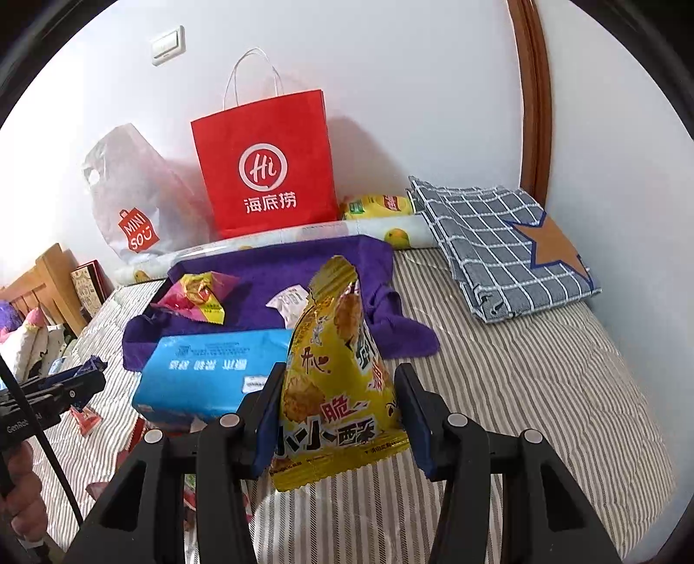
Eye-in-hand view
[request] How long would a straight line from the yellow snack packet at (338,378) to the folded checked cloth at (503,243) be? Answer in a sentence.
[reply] That's roughly 0.384 m.
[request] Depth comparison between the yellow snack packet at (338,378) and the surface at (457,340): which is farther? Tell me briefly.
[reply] The surface at (457,340), I'd say.
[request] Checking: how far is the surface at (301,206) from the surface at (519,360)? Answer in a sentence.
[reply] It comes to 0.395 m.
